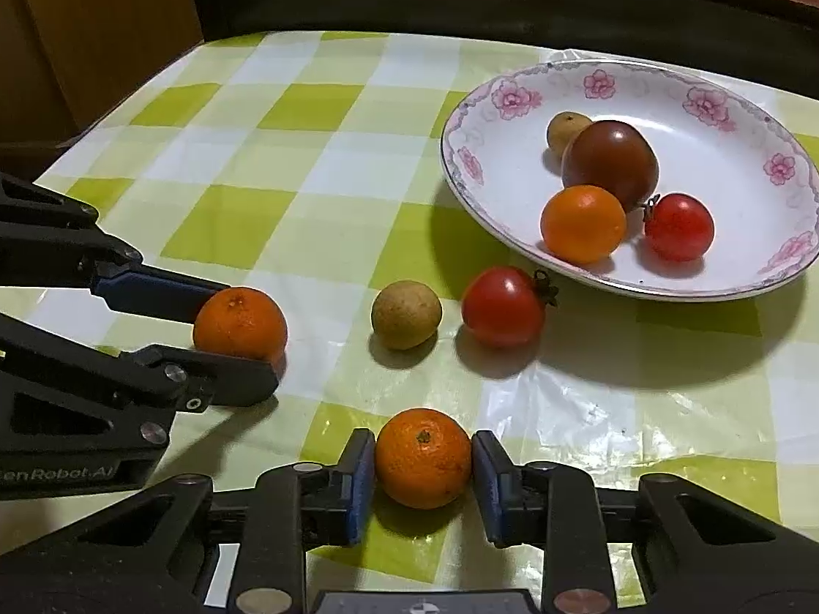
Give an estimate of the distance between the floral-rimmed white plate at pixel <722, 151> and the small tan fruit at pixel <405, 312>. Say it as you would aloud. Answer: Nineteen centimetres.
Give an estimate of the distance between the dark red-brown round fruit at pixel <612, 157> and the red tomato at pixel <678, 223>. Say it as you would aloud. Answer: Four centimetres.
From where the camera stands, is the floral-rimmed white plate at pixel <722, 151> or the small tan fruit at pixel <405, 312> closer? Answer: The small tan fruit.
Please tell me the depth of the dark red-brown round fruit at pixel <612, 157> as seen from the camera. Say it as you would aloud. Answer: Twenty-one centimetres.
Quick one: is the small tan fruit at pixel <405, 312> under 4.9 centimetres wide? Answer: Yes.
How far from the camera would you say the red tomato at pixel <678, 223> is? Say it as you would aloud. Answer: Nineteen centimetres.
